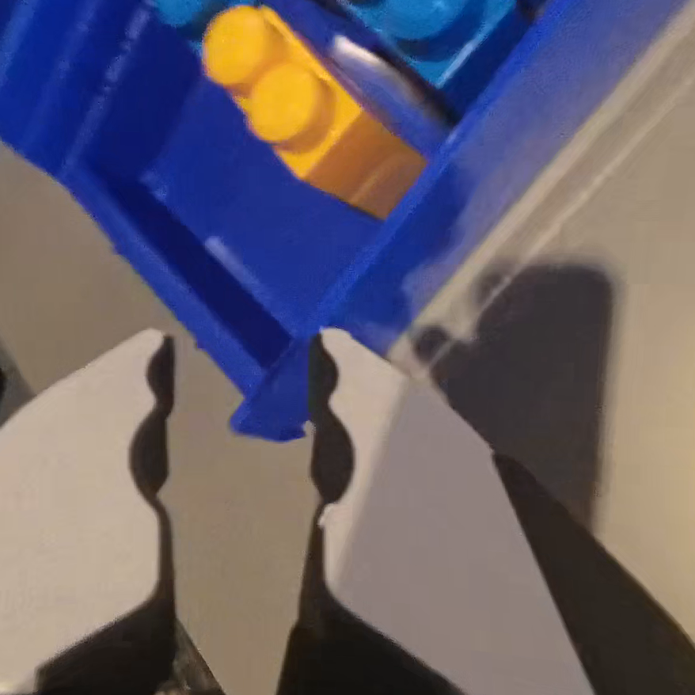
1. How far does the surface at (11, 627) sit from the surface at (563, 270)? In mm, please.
246
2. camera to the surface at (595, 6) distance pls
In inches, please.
7.4
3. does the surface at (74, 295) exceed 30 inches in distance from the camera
No
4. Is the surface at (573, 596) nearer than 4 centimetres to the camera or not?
No
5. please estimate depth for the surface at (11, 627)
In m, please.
0.061
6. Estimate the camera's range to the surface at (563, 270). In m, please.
0.269
